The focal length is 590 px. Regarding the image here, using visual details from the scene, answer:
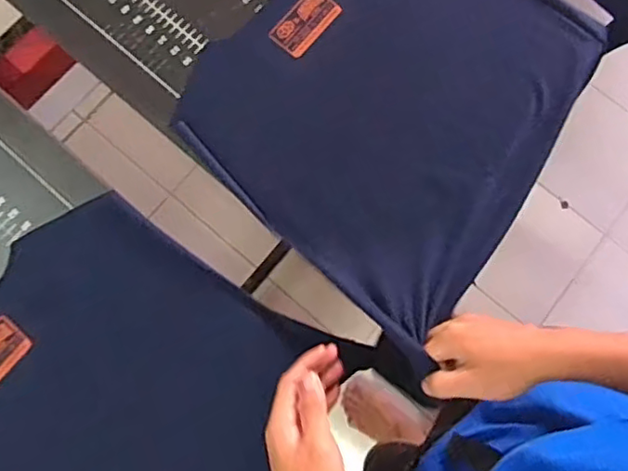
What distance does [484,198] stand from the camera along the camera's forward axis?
0.613m

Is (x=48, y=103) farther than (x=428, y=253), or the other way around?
(x=48, y=103)

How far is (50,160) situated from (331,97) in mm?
326

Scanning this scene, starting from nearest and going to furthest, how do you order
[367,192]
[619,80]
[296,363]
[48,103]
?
1. [296,363]
2. [367,192]
3. [619,80]
4. [48,103]

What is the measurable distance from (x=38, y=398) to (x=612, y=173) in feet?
4.443

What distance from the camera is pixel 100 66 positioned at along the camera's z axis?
69.7 cm

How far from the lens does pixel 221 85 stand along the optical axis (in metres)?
0.678

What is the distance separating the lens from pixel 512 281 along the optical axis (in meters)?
1.464

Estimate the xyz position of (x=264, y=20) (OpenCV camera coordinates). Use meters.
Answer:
(-0.057, -0.256, 0.680)

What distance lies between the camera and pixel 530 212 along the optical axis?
1.475 meters

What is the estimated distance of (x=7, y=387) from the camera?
2.313 feet

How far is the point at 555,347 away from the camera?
484 millimetres

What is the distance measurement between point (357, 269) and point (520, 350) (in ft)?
0.621

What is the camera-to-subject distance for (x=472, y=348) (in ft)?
1.677

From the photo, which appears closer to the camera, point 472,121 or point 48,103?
point 472,121

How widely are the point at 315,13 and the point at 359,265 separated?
299mm

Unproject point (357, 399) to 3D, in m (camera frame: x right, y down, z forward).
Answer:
(0.114, 0.377, 1.478)

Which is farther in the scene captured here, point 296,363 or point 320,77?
point 320,77

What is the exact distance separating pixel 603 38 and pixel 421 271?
353 mm

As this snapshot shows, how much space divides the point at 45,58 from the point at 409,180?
501 mm

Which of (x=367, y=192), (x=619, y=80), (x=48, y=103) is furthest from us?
(x=48, y=103)

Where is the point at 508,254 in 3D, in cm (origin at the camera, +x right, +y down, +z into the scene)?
(50.0, 4.5, 146.7)

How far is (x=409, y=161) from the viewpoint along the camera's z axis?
63.0 centimetres
